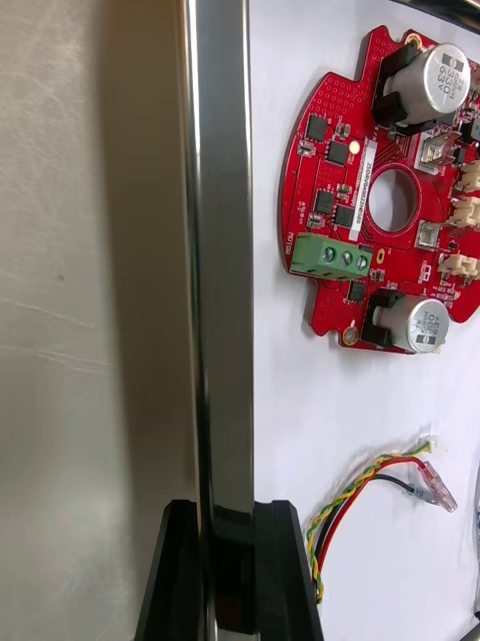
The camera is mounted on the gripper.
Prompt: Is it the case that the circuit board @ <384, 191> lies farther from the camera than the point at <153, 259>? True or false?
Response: true

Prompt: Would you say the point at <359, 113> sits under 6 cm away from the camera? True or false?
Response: false

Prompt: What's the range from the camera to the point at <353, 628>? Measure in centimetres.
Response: 17.7

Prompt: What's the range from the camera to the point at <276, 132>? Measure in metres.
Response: 0.110

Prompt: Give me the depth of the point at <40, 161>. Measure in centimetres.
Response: 8.2

